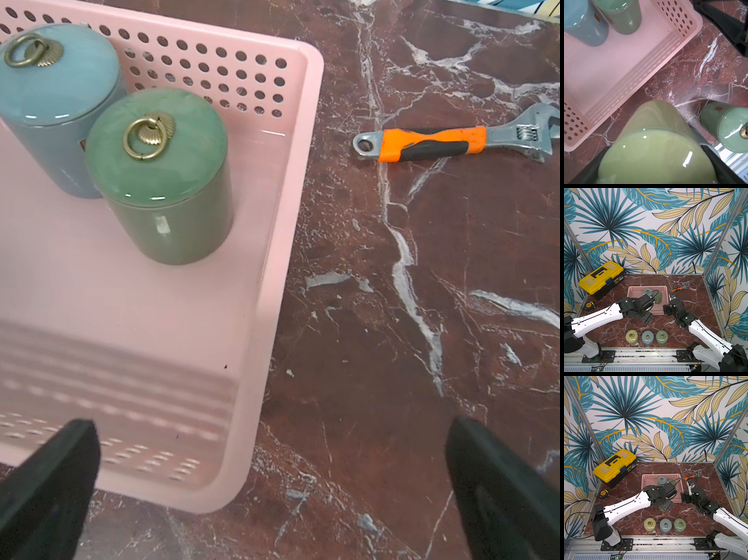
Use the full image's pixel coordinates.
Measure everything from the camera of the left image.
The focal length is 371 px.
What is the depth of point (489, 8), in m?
0.450
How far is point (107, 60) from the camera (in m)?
0.235
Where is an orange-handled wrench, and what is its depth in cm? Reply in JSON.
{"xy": [460, 138], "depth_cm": 31.8}
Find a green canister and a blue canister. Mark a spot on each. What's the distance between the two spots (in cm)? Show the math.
Green canister: at (157, 157), depth ~ 19.8 cm
Blue canister: at (51, 89), depth ~ 21.7 cm
Offset across the image ~ 8.0 cm
Depth offset = 21.7 - 19.8 = 1.9 cm
Straight-line distance = sqrt(offset across the image**2 + depth offset**2) = sqrt(8.0**2 + 1.9**2) = 8.2 cm
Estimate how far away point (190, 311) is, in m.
0.256
